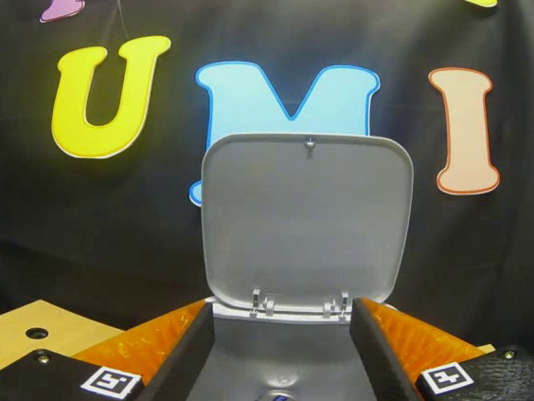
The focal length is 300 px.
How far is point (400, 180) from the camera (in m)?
0.264
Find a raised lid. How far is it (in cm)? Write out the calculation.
Position in the image: (308, 219)
Endpoints: (201, 222), (407, 230)
Apparent size = sqrt((407 - 201)^2 + (230 - 222)^2) = 206 px
Physical size ≈ 19.7 cm
Distance = focal length * physical size / apparent size = 300 * 19.7 / 206 = 28.7 cm
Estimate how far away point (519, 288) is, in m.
0.509
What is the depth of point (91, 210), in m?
0.525
